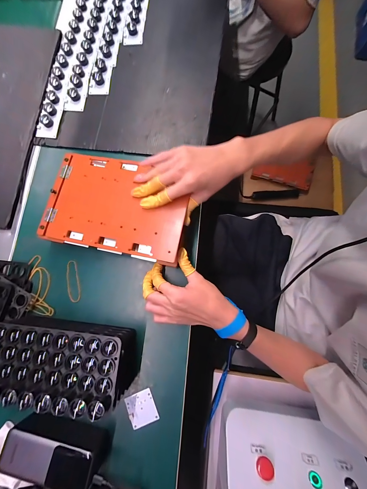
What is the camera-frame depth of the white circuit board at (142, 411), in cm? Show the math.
Edges: (135, 393), (147, 425)
Actual size across the line of sight ~ 5.5 cm
Size in pixels = sqrt((147 - 135)**2 + (425 - 393)**2) = 34 px
Focal length ~ 210 px
Distance = focal length * actual size / size in pixels = 210 * 5.5 / 34 = 34.0 cm
